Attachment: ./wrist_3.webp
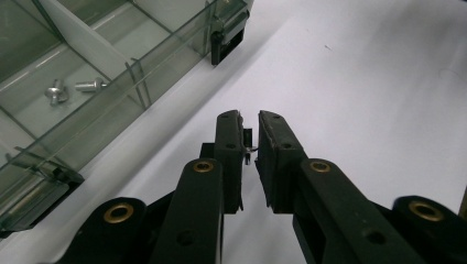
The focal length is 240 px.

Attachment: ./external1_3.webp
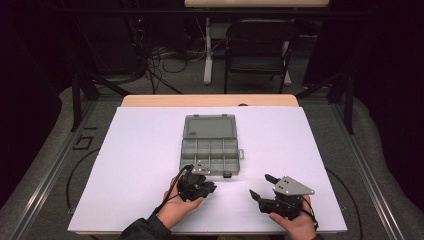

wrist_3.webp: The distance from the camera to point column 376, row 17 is 18.9 cm.
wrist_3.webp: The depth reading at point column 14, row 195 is 8.0 cm.
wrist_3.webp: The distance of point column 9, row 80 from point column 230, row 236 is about 13.8 cm.
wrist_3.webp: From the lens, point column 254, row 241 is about 11.7 cm away.
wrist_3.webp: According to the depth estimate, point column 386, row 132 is 15.2 cm from the camera.
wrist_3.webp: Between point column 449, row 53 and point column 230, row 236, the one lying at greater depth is point column 449, row 53.
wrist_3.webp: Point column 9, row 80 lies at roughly 12.3 cm from the camera.
